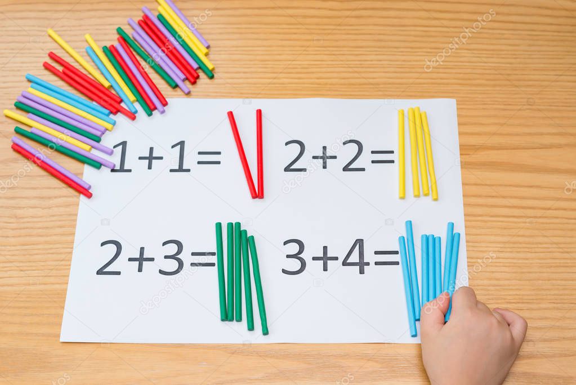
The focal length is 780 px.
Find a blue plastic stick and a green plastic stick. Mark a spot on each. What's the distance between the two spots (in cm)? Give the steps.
Blue plastic stick: at (407, 286), depth ≈ 60.3 cm
Green plastic stick: at (247, 280), depth ≈ 60.3 cm
Offset in the image plane ≈ 12.4 cm
Depth offset = 60.3 - 60.3 = 0.0 cm
Straight-line distance = √(offset in the image plane² + depth offset²) = √(12.4² + 0.0²) = 12.4 cm
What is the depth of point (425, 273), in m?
0.61
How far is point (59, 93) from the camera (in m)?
0.67
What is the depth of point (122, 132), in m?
0.66
